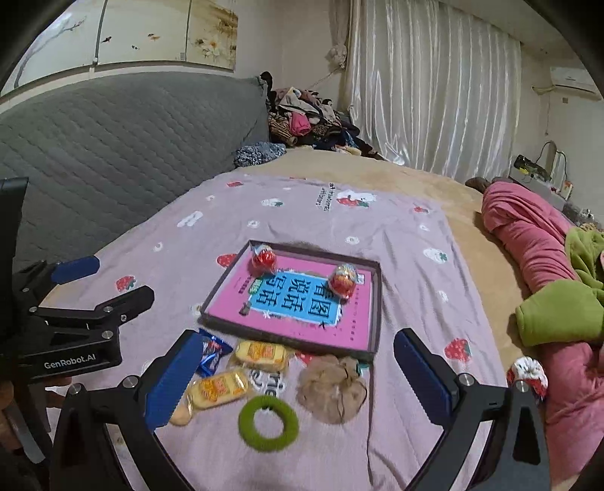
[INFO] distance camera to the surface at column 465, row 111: 165.0 cm
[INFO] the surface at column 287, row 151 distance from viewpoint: 151.4 cm
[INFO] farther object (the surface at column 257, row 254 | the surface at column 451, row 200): The surface at column 451, row 200
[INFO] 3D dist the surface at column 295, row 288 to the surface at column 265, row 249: 10.2 cm
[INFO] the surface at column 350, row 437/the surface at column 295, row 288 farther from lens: The surface at column 295, row 288
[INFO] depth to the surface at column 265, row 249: 47.4 cm
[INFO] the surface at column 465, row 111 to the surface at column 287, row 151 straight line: 212.3 cm
